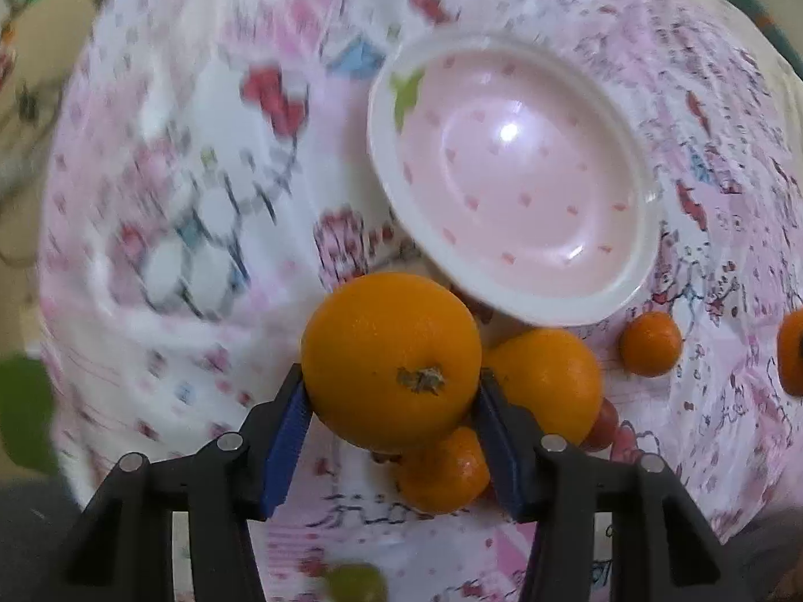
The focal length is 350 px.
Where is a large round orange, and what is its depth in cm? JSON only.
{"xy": [393, 345], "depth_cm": 9.0}
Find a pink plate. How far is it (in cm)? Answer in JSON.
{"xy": [510, 169], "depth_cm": 20.0}
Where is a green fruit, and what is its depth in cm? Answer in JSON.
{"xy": [358, 588], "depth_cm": 11.4}
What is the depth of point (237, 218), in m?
0.144
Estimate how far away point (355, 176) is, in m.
0.170
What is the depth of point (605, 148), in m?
0.208
